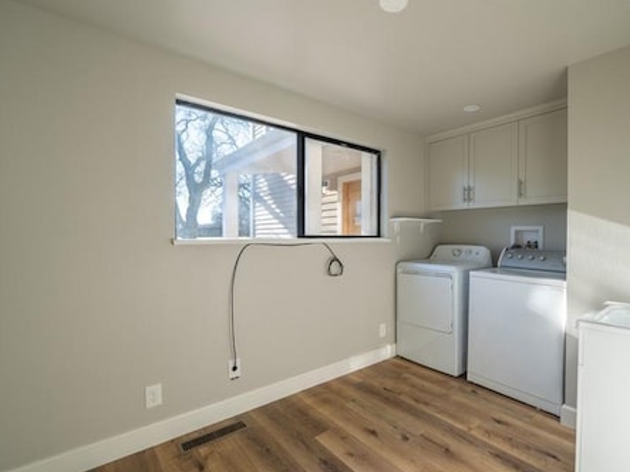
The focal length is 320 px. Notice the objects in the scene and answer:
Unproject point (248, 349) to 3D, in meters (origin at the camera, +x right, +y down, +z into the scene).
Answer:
(-0.44, 0.80, 2.37)

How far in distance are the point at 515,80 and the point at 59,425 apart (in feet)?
11.2

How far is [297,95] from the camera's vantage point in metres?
2.58

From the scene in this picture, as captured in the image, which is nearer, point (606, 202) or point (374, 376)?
point (606, 202)

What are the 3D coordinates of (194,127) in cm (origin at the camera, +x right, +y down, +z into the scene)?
(-77, -72, 226)

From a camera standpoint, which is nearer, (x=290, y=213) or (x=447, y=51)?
(x=447, y=51)

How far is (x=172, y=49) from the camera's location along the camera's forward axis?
208 cm

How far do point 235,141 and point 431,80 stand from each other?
4.88ft

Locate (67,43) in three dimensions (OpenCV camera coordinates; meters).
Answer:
(-1.23, -0.99, 1.84)

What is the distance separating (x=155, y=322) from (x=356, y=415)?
1421 mm

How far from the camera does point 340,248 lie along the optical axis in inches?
111

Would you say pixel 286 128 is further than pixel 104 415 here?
Yes

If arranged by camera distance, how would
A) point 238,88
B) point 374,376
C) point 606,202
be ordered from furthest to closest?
point 374,376 > point 238,88 > point 606,202

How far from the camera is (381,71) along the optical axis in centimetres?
214

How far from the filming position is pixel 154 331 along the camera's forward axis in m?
2.05

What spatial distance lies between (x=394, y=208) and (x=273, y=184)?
1265mm

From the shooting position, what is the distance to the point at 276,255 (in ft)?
8.15

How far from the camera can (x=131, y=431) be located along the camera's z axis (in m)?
1.99

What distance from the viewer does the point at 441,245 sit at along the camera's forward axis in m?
3.37

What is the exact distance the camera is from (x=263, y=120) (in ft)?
8.15

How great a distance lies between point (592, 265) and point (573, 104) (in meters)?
1.05

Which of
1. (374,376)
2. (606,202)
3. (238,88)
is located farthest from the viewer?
(374,376)

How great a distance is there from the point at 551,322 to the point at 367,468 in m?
1.55
